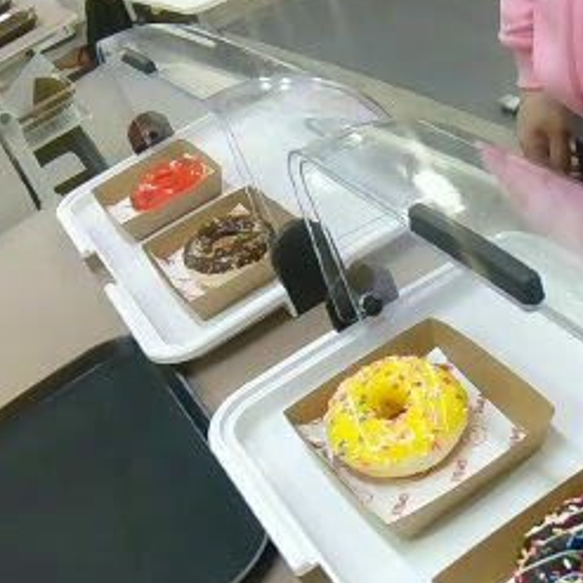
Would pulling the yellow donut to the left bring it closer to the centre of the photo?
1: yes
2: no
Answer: 1
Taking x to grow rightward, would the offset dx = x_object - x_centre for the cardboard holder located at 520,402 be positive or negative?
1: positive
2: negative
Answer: 1
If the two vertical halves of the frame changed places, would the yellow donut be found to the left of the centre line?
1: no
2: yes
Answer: 2
